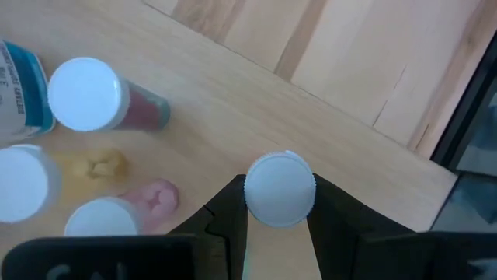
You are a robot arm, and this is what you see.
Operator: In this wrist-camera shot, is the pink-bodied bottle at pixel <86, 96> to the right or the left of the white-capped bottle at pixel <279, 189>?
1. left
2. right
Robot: 1
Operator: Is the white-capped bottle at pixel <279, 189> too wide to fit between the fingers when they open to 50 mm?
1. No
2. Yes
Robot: 1
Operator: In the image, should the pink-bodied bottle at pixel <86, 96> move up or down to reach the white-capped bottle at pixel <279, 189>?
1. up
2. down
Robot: 2
